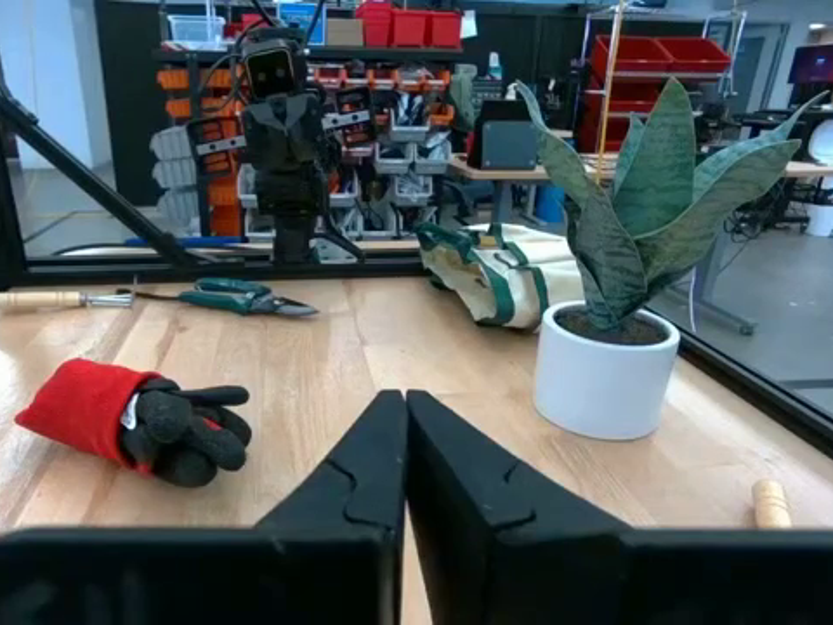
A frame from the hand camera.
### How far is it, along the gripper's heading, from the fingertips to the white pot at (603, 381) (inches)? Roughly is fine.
10 inches

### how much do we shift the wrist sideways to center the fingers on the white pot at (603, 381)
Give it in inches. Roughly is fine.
right: 7 inches

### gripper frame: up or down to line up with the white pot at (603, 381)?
down

